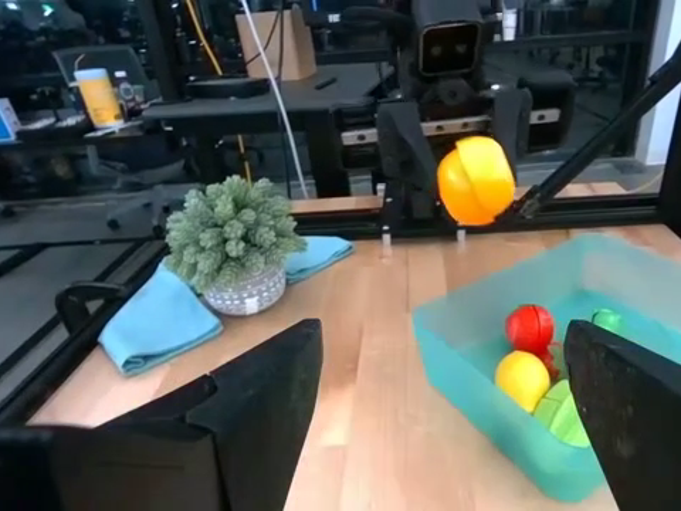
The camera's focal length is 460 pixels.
Would moving the blue cloth at x=165, y=321 left or right bring it to the horizontal centre of the image?
a) right
b) left

a) right

Suppose the small orange toy fruit at x=477, y=186 doesn't move. Would the blue cloth at x=165, y=321 have to travel farther from the camera or closer to the camera to reach it?
a) farther
b) closer

b) closer

Using the blue cloth at x=165, y=321 as the origin, is the small orange toy fruit at x=477, y=186 up or down along the image's vertical axis?
a) down
b) up

b) up

I'm curious, is the small orange toy fruit at x=477, y=186 narrower than 120 mm?
a) No
b) Yes

b) Yes

To get the small orange toy fruit at x=477, y=186 over to the blue cloth at x=165, y=321, would it have to go right or left in the image?
a) right
b) left

b) left

